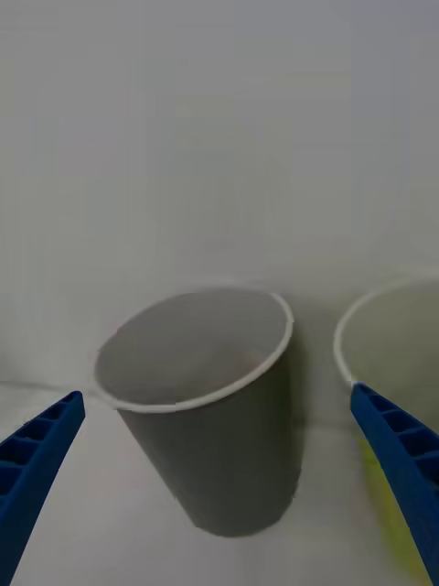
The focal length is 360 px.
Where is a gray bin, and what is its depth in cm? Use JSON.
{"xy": [219, 458], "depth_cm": 32.1}
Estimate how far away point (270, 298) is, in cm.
38.8
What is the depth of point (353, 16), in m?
0.266
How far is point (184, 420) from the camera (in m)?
0.285
